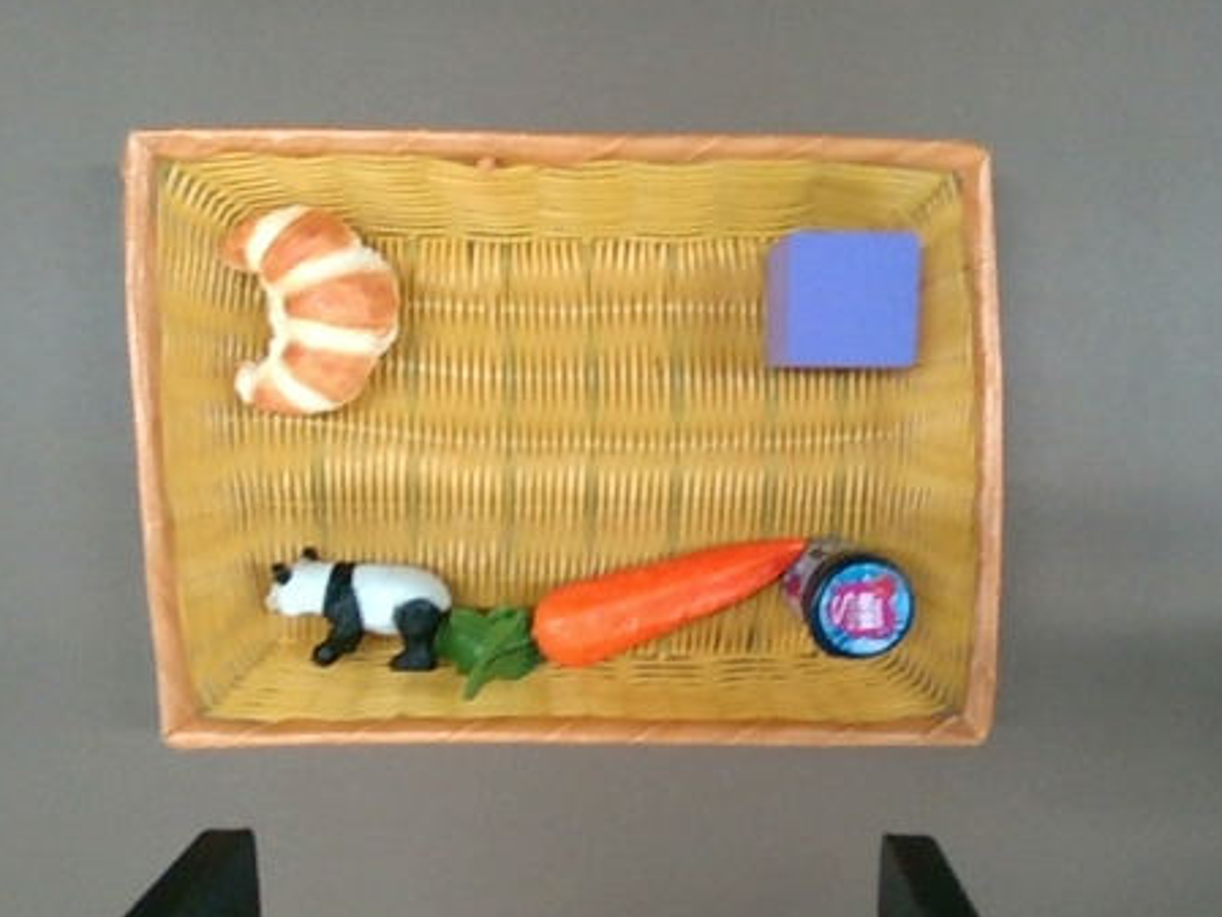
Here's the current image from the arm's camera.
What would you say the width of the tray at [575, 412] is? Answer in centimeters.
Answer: around 27.6 cm
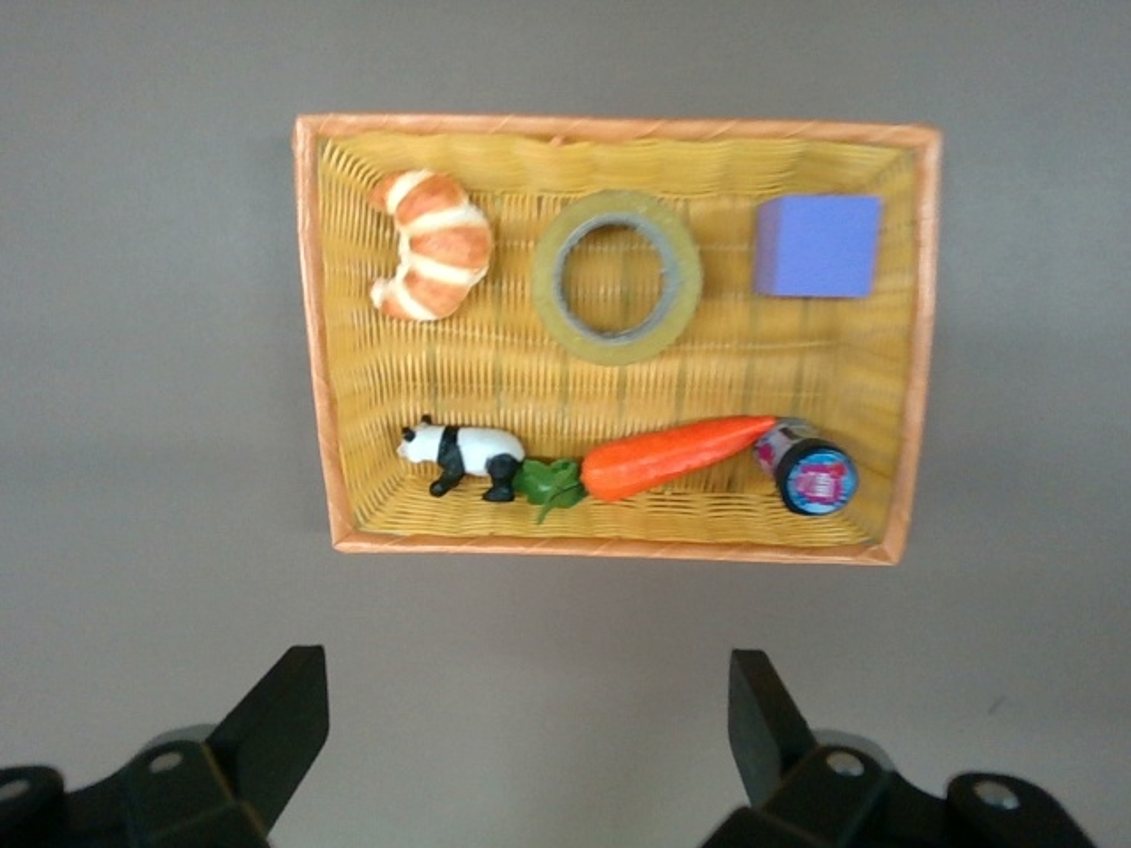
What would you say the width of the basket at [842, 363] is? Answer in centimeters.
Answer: around 27.7 cm
